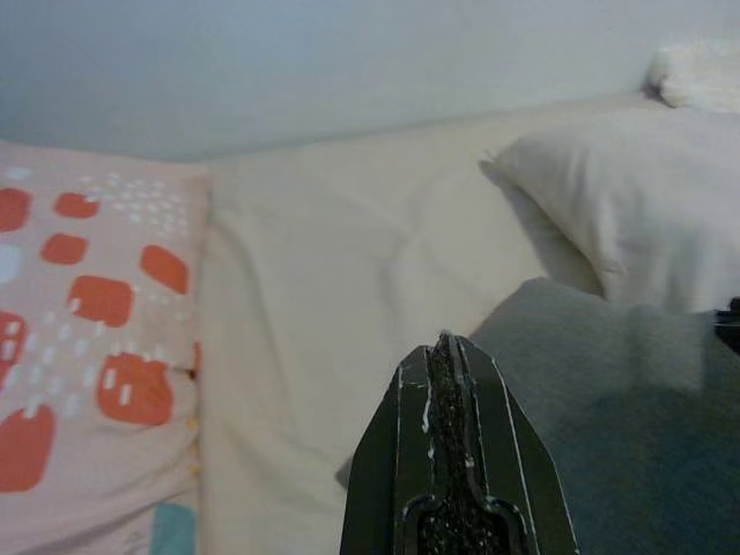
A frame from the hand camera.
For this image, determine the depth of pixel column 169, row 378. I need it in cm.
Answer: About 42 centimeters
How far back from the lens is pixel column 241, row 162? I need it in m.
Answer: About 0.83 meters
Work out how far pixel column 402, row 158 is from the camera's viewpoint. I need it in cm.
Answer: About 81 centimeters
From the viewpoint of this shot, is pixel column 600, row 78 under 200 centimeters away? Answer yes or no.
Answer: Yes
